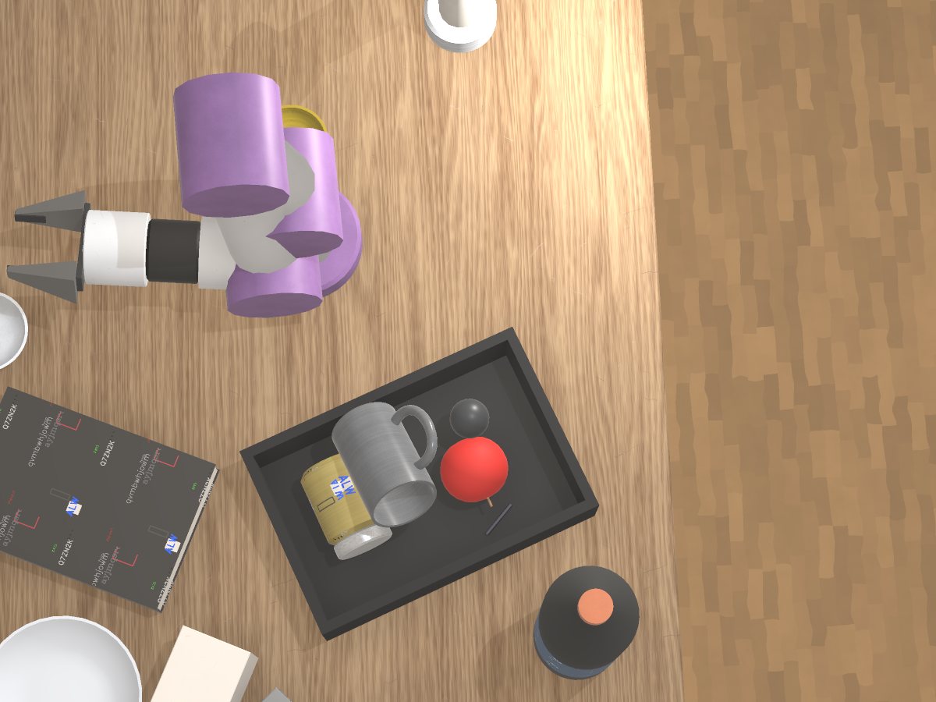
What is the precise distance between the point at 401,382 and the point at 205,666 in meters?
0.338

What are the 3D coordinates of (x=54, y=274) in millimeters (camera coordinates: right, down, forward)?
(-405, -75, 1986)

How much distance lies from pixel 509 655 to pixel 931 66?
54.00 inches

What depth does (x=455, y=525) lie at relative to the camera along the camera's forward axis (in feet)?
6.792

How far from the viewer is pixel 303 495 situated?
6.814ft

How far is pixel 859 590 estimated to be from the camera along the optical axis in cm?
284.0

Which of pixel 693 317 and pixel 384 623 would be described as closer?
pixel 384 623

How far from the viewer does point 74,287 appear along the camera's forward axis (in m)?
1.989

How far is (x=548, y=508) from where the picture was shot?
6.804 ft

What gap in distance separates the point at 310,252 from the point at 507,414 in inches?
10.92

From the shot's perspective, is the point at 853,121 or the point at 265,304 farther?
the point at 853,121

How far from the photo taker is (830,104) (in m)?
2.997

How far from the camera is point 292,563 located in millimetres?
1989

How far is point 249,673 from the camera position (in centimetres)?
202.2

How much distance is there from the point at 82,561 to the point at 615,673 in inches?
21.48

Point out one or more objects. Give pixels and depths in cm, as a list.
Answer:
- ball (469, 418): 201.8 cm

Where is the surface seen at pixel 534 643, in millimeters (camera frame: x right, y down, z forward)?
(67, 293, 2034)
